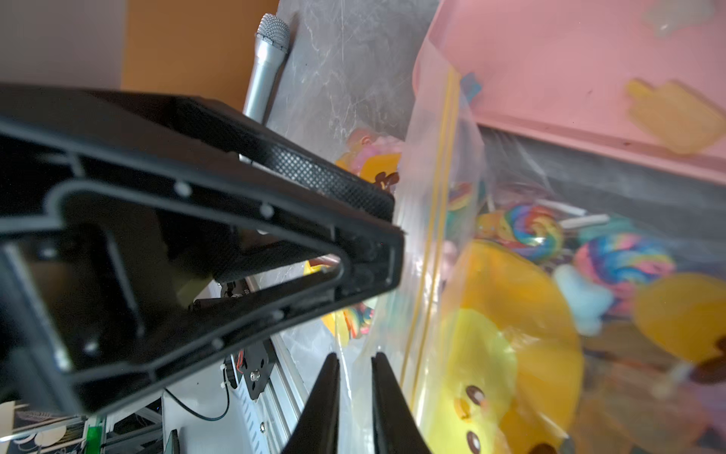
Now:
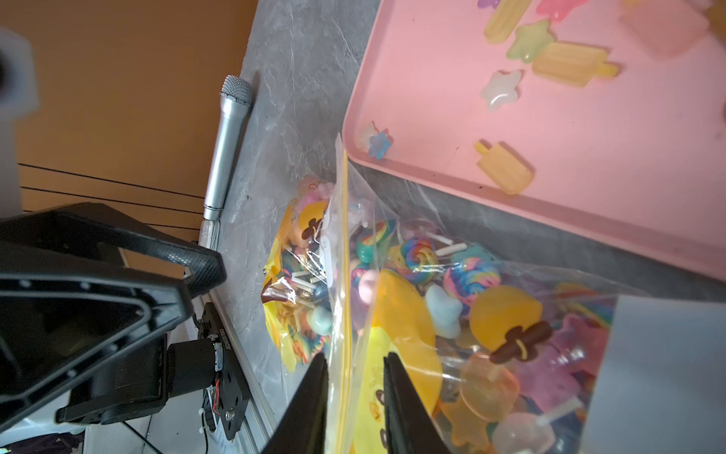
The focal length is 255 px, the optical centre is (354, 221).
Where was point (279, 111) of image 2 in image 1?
[323, 56]
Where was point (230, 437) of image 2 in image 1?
[254, 397]
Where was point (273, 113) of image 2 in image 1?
[314, 60]
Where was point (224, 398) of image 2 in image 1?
[249, 358]
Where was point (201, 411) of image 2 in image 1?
[222, 367]
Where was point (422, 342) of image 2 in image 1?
[550, 337]
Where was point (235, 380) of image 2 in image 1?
[261, 342]
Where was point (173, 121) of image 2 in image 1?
[201, 66]
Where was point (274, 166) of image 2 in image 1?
[314, 120]
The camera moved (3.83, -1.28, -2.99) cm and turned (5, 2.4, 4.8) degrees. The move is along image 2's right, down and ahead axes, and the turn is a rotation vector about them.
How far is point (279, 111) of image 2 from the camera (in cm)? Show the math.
Match in image 1: (323, 56)
Lens distortion: small, but non-square pixels can throw off triangulation
Depth: about 35.8 cm
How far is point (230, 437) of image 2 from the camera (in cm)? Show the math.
Match in image 1: (254, 397)
Lens distortion: small, but non-square pixels can throw off triangulation
Depth: about 31.9 cm
